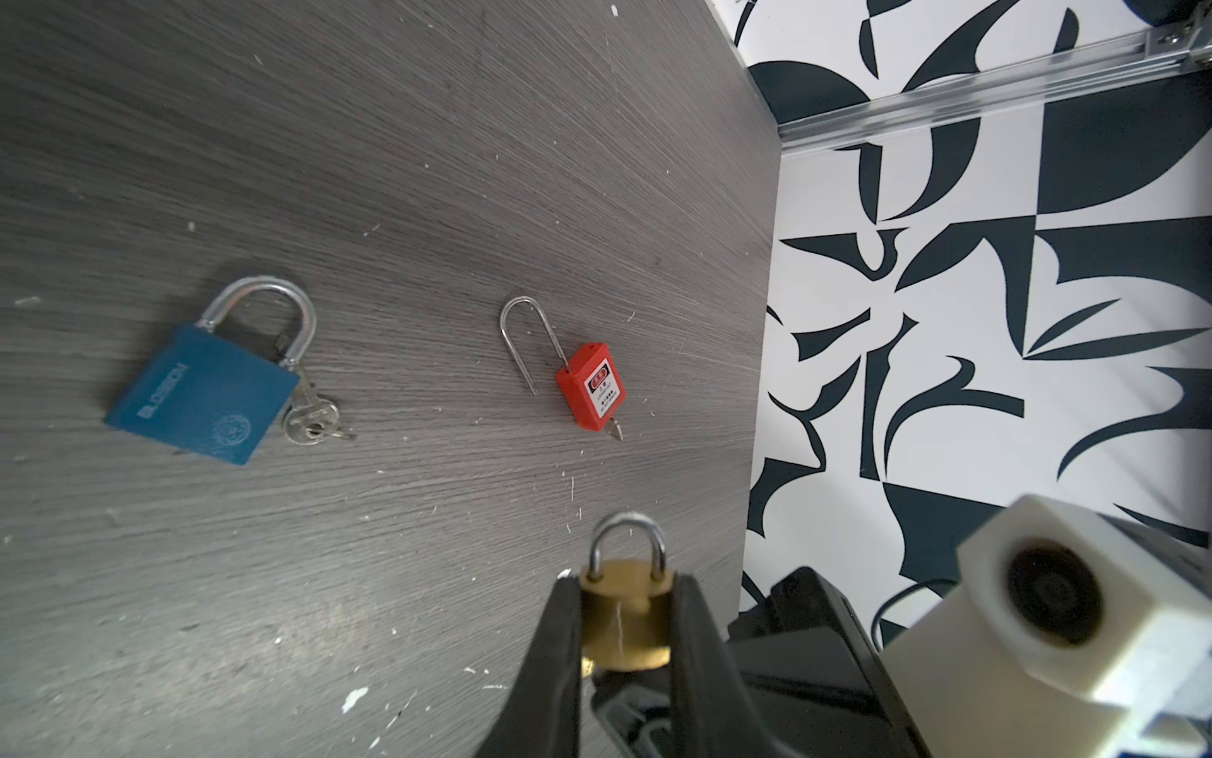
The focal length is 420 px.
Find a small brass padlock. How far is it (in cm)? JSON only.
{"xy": [625, 585], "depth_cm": 8.6}
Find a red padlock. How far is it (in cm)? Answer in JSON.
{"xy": [587, 380], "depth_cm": 28.6}
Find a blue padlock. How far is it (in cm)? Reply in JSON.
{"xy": [204, 401], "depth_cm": 14.0}
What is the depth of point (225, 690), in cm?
16.1
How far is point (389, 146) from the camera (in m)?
0.20
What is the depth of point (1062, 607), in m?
0.10
